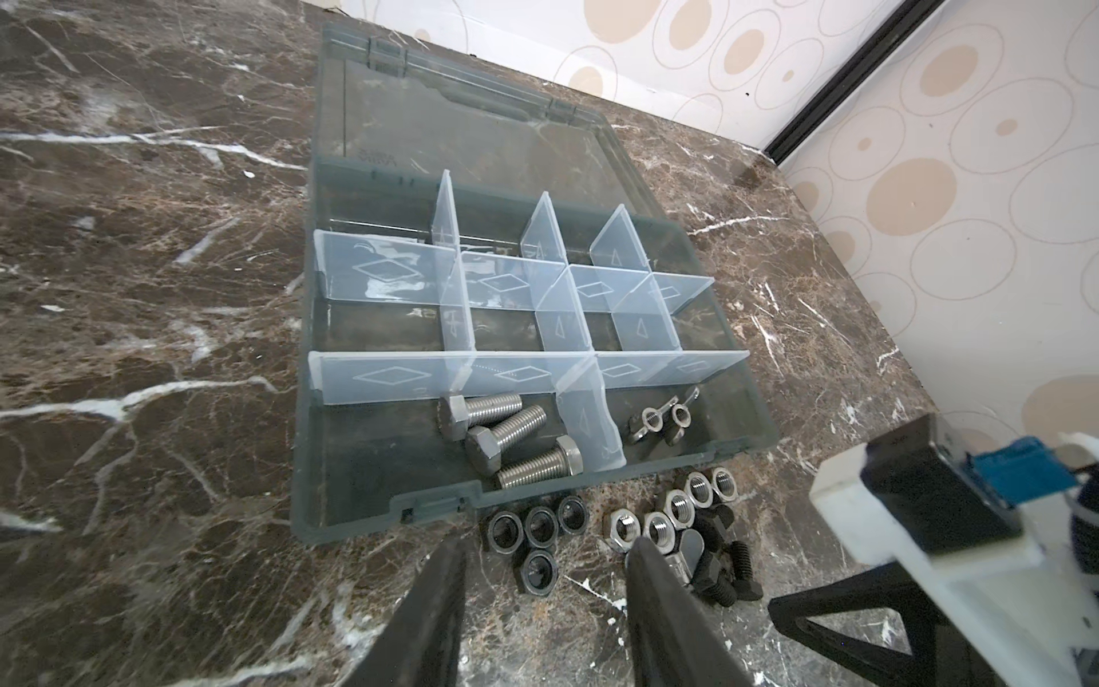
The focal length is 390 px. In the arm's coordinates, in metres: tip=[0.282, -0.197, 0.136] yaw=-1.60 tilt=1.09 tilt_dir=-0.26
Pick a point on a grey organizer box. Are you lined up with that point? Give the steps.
Grey organizer box: at (444, 308)
Going straight down, the gripper lands at: (436, 591)
Error right in the picture ≈ -0.019 m (measured parallel to the ground, though from here the point appears right of the landing spot)
Error up in the picture ≈ 0.146 m
Picture right, in the arm's axes = (cos(yaw), sin(yaw)) = (cos(-1.60), sin(-1.60)) = (-0.029, -1.000)
Picture up, in the arm's axes = (-sin(yaw), cos(yaw)) = (1.000, -0.029)
Move = error right × picture right + error up × picture up = -0.019 × (-0.029, -1.000) + 0.146 × (1.000, -0.029) = (0.147, 0.015) m
Target = tip + move = (0.282, -0.197) + (0.147, 0.015) = (0.429, -0.182) m
Distance to move = √(0.147² + 0.015²) = 0.148 m
Lined up (within 0.02 m)? 0.148 ≥ 0.02, so no
